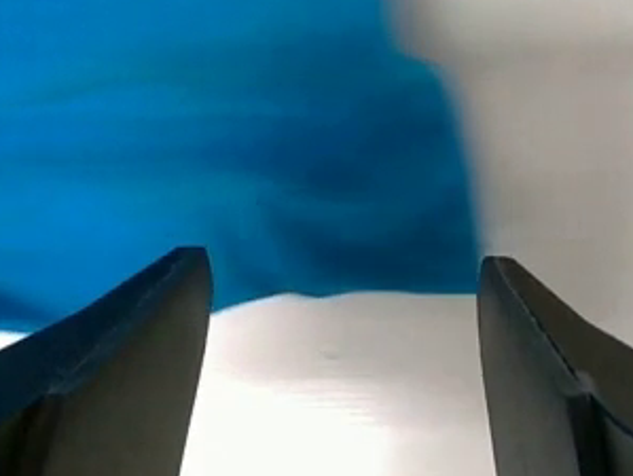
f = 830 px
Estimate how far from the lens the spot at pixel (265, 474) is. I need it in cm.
I'd say 23.4 cm.
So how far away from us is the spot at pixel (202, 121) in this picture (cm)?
Approximately 16.6 cm.
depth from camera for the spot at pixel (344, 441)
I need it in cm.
Close to 22.1 cm.
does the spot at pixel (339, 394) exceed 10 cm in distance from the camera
Yes.
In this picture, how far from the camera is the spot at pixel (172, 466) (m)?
0.132 m.
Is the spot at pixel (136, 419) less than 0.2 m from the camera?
Yes.
